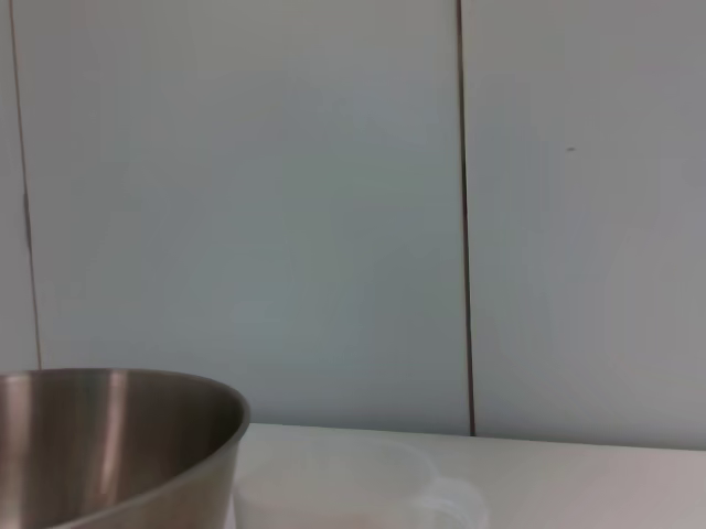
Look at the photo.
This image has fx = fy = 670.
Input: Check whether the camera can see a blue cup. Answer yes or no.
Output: no
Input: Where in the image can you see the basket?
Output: basket not found
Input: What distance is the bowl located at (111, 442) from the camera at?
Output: 32.8 centimetres
